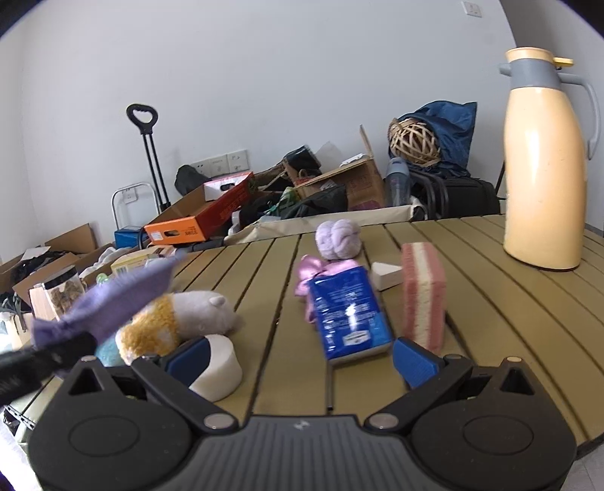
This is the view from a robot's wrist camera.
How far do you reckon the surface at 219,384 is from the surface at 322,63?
It comes to 46.7 in.
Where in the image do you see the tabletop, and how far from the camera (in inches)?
490,302, 10.1 in
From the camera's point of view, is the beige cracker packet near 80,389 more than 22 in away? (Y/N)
I don't see any beige cracker packet in this image.
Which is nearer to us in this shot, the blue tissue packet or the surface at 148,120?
The blue tissue packet, I think.
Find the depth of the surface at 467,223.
Looks like 19.9 in.
